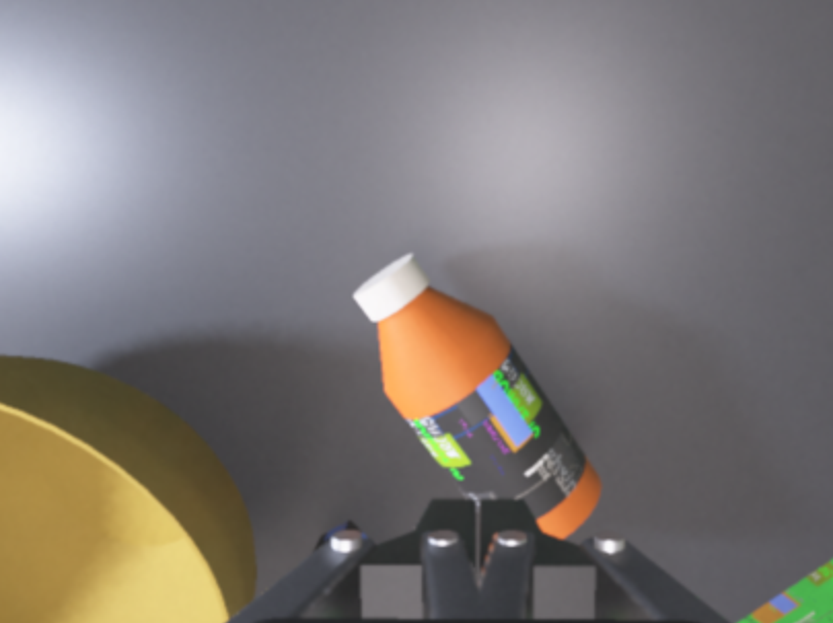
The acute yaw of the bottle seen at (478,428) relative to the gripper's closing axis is 57 deg.
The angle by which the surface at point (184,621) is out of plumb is 38 deg.
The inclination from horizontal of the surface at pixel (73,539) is 33 deg.
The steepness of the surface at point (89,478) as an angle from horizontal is 0 deg.
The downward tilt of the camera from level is 67 deg.
